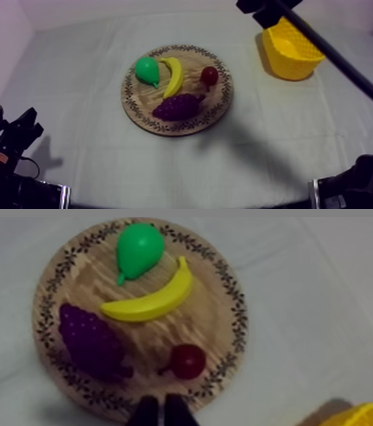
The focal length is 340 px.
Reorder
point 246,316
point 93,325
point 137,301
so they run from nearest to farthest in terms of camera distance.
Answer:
point 93,325
point 137,301
point 246,316

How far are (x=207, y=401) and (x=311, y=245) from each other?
13.88 inches

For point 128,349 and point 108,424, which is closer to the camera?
point 108,424

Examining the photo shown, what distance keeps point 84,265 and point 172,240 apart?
140mm

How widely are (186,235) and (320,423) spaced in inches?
14.58

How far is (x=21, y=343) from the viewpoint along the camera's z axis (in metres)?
0.417

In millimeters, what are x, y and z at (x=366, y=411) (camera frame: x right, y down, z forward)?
(247, 118, 398)

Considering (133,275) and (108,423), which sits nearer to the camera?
(108,423)

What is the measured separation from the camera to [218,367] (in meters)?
0.466

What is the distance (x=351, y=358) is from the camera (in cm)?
54.5

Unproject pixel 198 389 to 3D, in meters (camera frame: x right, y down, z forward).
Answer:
(0.017, 0.092, 0.451)

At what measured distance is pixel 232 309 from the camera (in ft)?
1.633

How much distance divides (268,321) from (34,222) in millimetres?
398

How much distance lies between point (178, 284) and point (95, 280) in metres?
0.119

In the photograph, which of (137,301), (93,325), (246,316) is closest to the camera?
(93,325)

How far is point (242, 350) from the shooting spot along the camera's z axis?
48.0cm

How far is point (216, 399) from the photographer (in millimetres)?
463

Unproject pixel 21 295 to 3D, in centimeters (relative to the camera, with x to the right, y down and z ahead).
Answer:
(-23.2, -4.0, 43.5)

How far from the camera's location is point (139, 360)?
0.450 meters

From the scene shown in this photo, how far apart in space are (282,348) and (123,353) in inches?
9.89

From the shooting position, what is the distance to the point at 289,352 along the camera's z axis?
1.688ft

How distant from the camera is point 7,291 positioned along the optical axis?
16.95 inches
